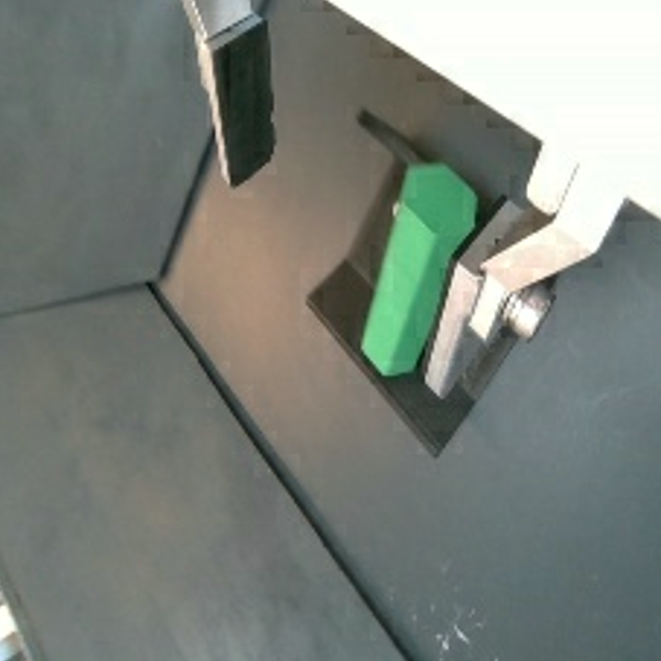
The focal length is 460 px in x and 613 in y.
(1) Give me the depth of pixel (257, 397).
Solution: 39.8 cm.
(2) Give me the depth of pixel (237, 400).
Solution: 41.0 cm.
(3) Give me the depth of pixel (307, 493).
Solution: 37.9 cm.
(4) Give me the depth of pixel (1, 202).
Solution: 39.2 cm.
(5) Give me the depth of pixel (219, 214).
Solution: 40.3 cm.
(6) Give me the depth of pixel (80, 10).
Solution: 34.2 cm.
